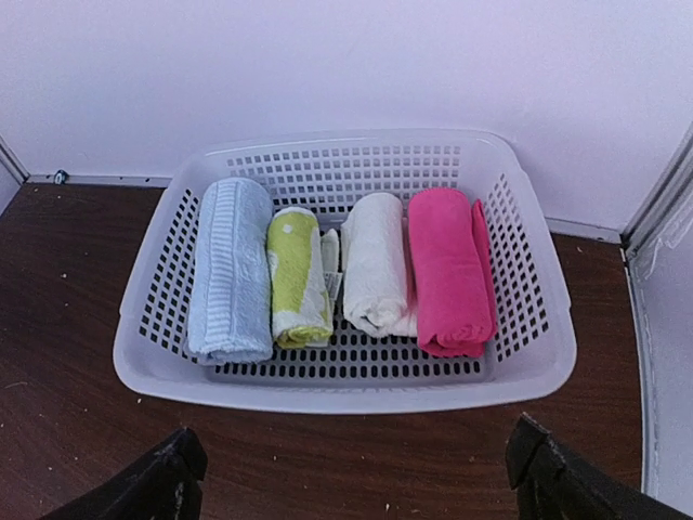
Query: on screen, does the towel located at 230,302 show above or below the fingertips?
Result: above
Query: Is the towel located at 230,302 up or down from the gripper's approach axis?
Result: down
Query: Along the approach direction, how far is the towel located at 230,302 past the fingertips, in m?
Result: around 0.185 m
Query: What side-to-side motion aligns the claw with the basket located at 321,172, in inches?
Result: left by 1.4 in
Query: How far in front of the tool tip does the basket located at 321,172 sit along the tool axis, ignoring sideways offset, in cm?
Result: around 32.3 cm
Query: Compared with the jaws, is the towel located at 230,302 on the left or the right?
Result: left
